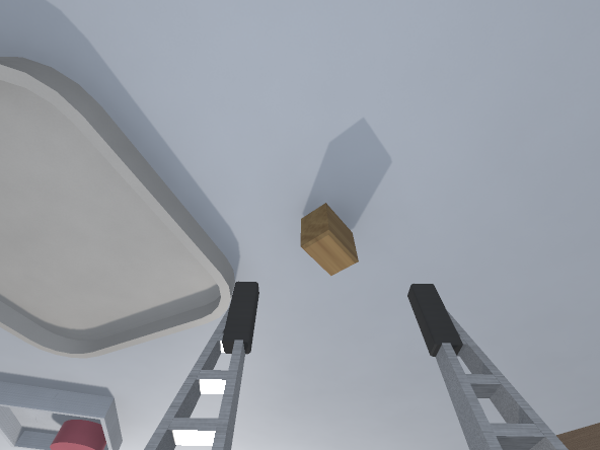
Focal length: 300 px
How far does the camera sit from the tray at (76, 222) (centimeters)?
roughly 16 centimeters
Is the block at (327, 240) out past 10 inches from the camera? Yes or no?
no
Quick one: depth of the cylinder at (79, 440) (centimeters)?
roughly 32 centimeters
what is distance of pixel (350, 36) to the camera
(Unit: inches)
roughly 4 inches
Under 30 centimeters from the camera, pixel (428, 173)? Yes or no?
yes
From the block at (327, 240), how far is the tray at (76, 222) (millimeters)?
roughly 142 millimeters
